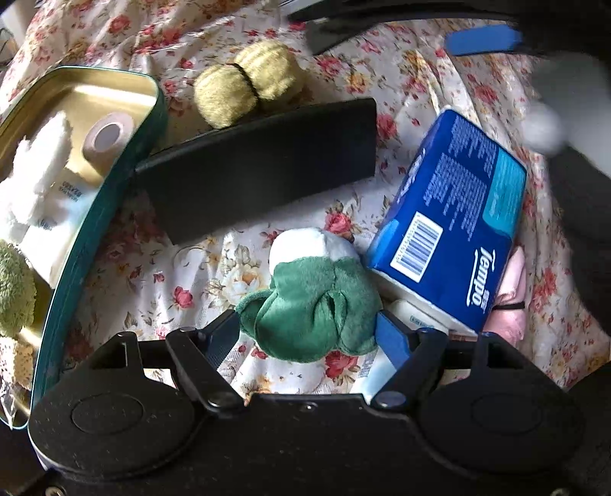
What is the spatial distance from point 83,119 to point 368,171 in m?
0.271

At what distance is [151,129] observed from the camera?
0.169m

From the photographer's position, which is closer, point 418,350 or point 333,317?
point 418,350

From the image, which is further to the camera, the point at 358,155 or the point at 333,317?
the point at 358,155

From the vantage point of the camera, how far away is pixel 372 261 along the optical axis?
0.554 ft

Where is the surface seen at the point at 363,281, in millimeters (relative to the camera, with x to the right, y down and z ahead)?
(28, 16, 146)

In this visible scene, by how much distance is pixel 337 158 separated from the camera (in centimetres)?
19.7

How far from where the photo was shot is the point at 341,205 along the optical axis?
22.5 centimetres

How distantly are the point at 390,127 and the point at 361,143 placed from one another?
0.230 ft

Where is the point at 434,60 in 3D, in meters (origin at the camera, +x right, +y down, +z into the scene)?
(0.152, -0.228, 0.265)

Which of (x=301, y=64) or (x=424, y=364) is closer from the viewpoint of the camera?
(x=424, y=364)

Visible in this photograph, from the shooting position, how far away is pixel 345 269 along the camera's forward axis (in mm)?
146

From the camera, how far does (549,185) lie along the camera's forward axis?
9.76 inches

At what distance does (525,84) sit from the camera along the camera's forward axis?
30.7 cm

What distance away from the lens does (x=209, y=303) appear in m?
0.181

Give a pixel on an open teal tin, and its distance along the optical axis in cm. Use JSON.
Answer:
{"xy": [115, 183], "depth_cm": 15.4}

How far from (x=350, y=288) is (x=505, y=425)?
4.02 inches

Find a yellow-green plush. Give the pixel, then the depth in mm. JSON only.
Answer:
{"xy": [244, 83], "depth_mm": 180}

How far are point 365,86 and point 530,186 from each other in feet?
0.701

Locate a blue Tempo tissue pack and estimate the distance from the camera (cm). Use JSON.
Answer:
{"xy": [451, 213], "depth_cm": 17.1}

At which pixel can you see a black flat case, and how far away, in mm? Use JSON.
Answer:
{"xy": [260, 172], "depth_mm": 179}

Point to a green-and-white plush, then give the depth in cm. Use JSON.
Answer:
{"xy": [313, 297], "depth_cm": 13.7}
